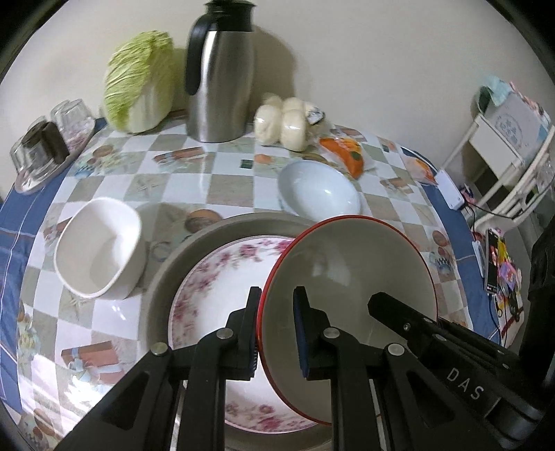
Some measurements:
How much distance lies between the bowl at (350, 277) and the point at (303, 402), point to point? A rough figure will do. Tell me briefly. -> Approximately 4 in.
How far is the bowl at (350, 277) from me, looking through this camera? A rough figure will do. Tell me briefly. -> About 6 in from the camera.
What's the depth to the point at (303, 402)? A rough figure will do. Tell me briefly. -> 3 in.
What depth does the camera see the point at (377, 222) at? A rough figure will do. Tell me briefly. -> I'd say 5 in.
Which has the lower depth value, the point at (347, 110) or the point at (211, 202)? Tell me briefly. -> the point at (211, 202)
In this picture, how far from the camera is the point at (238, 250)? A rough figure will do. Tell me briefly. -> Around 8 in.
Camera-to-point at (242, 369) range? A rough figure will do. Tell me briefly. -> Looks like 3 in.
